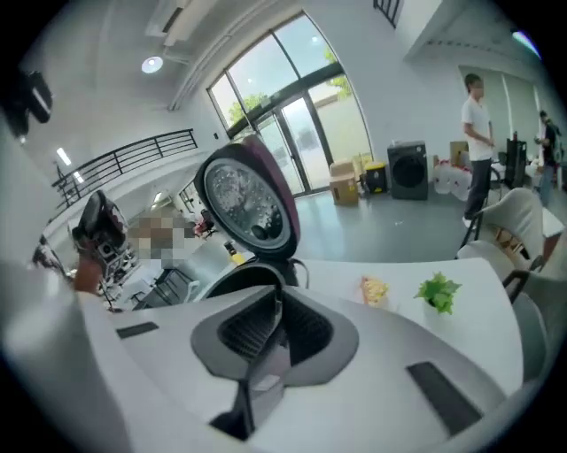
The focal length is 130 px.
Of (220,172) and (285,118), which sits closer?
(220,172)

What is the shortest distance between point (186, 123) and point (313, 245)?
5.702 metres

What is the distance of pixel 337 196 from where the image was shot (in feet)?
8.178

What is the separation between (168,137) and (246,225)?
17.086ft

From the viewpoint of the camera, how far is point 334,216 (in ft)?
7.479

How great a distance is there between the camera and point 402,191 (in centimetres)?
167.9

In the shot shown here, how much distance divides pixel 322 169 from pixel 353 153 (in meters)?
0.824

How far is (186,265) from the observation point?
9.587ft

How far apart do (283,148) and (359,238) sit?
2839 millimetres

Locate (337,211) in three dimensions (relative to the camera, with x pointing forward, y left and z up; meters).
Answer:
(2.384, -1.057, 0.201)

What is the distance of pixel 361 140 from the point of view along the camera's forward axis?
2.336m

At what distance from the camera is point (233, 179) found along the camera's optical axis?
0.236 m

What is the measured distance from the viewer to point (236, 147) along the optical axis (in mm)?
166

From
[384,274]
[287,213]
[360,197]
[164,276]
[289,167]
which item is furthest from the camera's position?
[289,167]

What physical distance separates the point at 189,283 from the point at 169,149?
13.341ft

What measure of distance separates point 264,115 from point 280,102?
0.537m

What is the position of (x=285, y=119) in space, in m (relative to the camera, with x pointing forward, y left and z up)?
(2.726, -0.098, 2.461)

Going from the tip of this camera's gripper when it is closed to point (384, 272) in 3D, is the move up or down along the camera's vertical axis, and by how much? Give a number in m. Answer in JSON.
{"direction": "down", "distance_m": 0.113}

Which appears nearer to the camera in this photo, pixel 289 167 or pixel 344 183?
pixel 344 183

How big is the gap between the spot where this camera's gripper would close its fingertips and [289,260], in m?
0.215

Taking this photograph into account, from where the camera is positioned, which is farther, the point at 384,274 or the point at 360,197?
the point at 360,197

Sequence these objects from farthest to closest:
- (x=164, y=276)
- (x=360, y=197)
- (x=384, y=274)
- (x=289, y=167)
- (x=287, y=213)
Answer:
(x=289, y=167) → (x=360, y=197) → (x=164, y=276) → (x=384, y=274) → (x=287, y=213)

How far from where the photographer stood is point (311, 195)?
3790mm

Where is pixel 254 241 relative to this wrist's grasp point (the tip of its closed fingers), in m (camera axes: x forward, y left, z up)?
(0.231, 0.063, 0.003)

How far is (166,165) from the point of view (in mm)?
2846

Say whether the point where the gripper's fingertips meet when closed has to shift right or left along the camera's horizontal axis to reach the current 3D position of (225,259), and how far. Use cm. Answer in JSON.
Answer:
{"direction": "left", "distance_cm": 108.4}

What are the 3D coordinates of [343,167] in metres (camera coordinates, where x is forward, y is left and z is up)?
(2.471, -1.258, 1.105)
